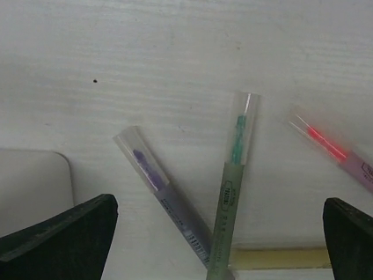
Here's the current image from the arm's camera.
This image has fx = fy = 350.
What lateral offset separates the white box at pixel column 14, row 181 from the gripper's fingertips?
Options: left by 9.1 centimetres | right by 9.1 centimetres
left by 9.1 centimetres
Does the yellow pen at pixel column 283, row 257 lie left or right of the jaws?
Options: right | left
right
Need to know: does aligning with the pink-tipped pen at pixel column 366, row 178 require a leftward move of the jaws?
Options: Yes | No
No
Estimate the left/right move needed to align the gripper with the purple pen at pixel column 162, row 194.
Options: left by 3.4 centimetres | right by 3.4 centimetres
left by 3.4 centimetres
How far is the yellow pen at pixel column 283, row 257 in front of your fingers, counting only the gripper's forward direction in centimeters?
0.8 centimetres
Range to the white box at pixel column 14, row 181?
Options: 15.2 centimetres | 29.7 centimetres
15.2 centimetres
